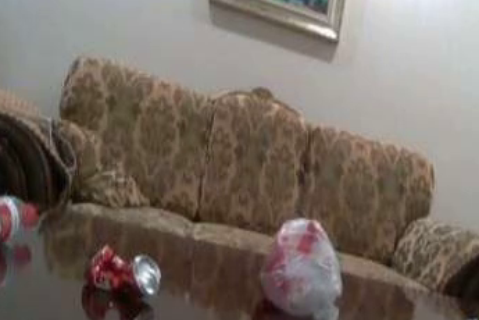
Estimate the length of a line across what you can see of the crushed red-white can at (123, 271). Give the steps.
True size ≈ 11.9 cm
Edge pixels: (90, 263), (159, 281)
Size in the image = √((159 − 90)² + (281 − 263)²) = 71 px
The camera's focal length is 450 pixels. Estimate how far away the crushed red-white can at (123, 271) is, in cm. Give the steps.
Depth = focal length × true size ÷ size in the image = 450 × 11.9 ÷ 71 = 75.4 cm
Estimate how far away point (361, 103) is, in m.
2.940
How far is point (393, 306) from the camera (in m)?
1.226
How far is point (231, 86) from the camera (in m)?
2.783
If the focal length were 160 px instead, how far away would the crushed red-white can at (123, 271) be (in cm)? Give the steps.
Depth = focal length × true size ÷ size in the image = 160 × 11.9 ÷ 71 = 26.8 cm
